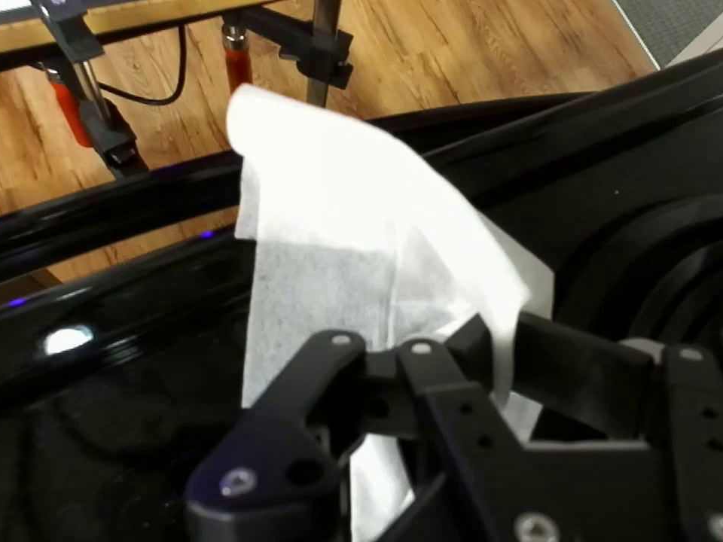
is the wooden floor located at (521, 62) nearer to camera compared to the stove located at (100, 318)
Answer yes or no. no
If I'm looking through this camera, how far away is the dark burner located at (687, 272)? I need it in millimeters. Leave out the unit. 208
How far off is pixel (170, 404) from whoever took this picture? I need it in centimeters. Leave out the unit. 16.7
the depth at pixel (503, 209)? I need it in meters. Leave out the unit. 0.210
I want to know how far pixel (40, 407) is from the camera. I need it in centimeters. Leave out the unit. 16.1
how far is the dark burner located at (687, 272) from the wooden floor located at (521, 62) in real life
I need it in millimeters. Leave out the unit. 1321
